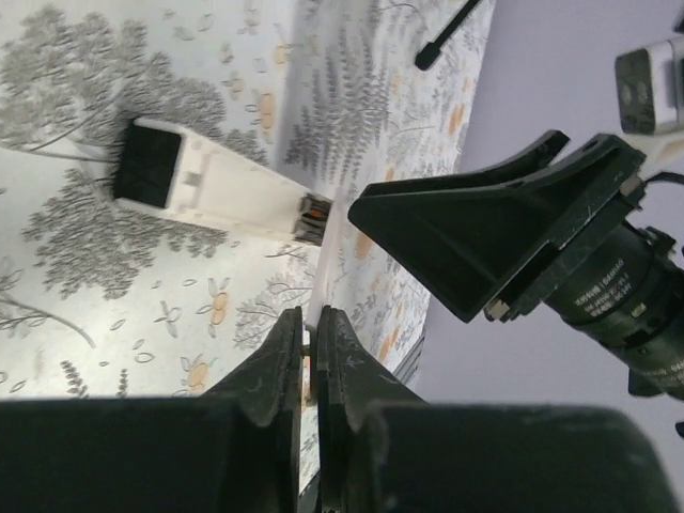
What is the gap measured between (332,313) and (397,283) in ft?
1.35

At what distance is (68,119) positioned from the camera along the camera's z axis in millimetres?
128

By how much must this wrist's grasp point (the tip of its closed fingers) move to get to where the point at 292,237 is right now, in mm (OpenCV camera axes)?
(-16, -29, 74)

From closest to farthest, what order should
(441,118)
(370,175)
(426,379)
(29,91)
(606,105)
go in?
(29,91) → (370,175) → (441,118) → (606,105) → (426,379)

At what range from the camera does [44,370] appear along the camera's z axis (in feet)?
0.46

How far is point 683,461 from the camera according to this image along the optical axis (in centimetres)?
68.0

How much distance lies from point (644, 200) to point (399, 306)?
1.253 ft

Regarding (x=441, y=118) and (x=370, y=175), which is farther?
(x=441, y=118)

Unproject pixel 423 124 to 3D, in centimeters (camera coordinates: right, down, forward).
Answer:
(8.3, -13.4, 47.2)

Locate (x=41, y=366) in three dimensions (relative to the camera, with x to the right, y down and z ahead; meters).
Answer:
(-0.094, 0.034, 0.139)

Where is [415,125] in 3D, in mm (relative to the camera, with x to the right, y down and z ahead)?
(70, -126, 447)

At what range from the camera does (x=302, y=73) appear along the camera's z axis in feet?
0.78

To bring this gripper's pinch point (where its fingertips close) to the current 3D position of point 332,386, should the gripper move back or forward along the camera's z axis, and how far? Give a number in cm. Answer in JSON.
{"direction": "back", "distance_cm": 6.5}

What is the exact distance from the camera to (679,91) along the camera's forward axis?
8.43 inches

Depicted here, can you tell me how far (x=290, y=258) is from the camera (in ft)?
0.91

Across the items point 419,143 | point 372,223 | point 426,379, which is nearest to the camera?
point 372,223

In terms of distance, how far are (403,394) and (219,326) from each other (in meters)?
0.16

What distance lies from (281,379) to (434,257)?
6.03 inches

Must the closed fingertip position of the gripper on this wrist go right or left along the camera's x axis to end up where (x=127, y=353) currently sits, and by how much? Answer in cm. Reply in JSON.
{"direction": "left", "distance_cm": 7.4}

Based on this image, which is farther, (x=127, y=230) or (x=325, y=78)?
(x=325, y=78)

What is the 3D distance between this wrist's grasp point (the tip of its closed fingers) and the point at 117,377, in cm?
8.4

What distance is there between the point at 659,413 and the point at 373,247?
0.56m

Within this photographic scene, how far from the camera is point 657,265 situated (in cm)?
22.8

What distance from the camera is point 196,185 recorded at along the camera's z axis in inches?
5.85

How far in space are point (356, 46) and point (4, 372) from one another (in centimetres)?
25.2

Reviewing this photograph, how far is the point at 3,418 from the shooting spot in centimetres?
3.2

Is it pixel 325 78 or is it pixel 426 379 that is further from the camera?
pixel 426 379
